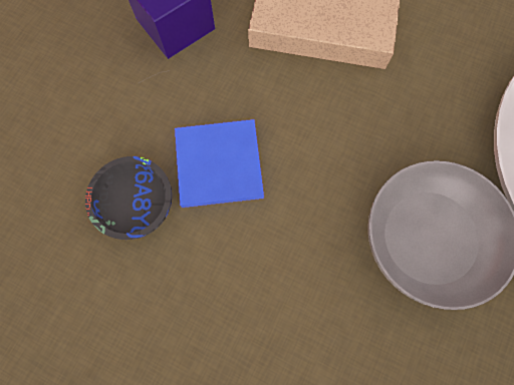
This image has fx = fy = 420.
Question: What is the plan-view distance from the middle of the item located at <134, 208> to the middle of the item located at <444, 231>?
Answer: 0.209 m

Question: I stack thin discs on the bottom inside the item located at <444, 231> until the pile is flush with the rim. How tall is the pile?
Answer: 0.021 m

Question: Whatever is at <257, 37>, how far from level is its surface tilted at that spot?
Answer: 90 deg

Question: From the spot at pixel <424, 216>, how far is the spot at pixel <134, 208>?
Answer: 0.202 m

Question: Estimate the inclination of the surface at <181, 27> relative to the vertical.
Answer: 0 deg

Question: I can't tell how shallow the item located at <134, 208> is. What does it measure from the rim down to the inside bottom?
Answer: 0.009 m

